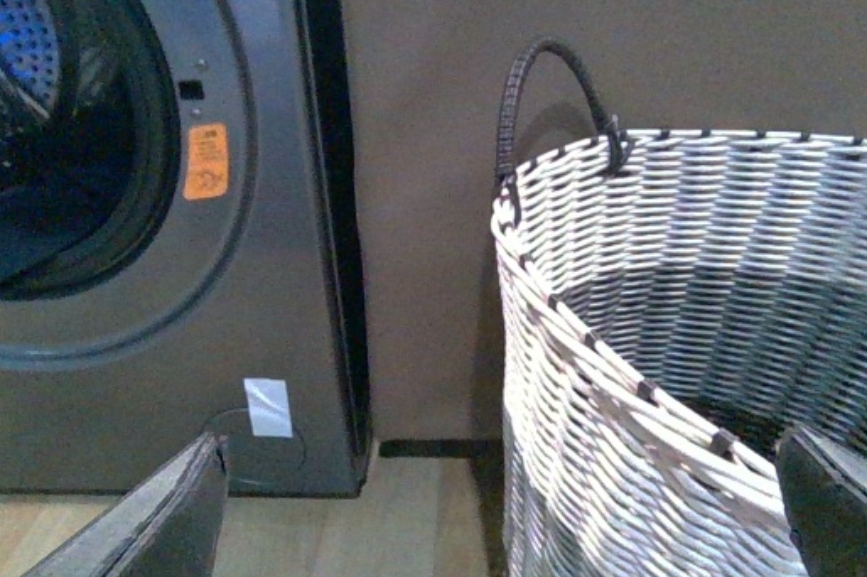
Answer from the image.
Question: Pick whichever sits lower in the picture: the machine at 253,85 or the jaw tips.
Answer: The jaw tips

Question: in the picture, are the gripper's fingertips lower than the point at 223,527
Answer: No

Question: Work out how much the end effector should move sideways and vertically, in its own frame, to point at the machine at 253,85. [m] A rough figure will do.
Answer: Left by 0.13 meters, down by 0.04 meters

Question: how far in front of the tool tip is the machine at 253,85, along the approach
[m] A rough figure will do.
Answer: Approximately 0.40 meters

